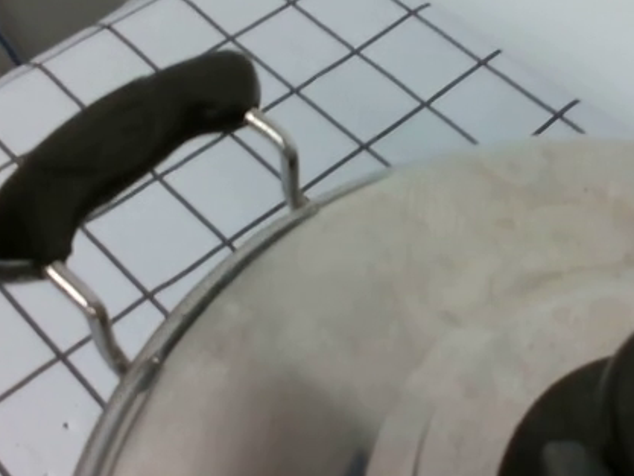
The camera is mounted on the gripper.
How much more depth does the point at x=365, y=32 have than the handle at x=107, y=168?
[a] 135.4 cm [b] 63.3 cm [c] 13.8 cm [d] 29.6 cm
d
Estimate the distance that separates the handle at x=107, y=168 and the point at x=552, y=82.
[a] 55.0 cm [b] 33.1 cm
b
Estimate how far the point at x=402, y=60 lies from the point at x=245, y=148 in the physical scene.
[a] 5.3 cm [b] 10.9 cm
b
